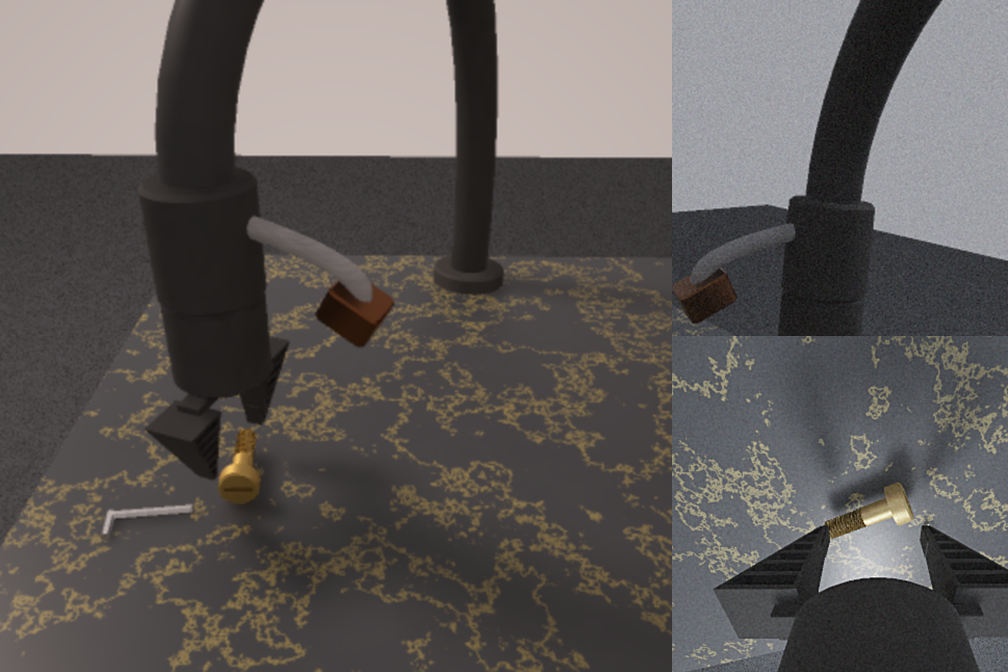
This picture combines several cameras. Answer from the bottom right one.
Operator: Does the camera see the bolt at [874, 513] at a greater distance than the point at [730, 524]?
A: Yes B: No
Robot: B
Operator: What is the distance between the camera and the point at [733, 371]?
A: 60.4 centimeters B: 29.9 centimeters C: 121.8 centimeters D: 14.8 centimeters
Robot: D
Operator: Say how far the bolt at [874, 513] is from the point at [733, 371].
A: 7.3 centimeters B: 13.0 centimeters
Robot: B
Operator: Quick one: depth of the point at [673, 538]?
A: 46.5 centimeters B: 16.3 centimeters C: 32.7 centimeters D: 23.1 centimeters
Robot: D
